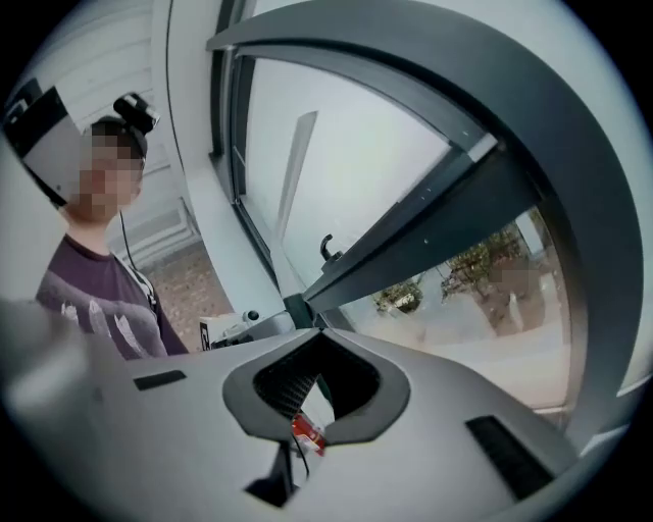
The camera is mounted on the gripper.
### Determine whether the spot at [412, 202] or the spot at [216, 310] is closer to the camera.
The spot at [412, 202].

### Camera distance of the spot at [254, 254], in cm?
86.3 cm.

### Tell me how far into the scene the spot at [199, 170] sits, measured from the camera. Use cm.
95.6 cm.

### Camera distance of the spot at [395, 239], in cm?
22.4 cm.

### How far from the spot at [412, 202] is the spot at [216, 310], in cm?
205.2 cm.

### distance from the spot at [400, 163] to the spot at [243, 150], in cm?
79.0 cm.

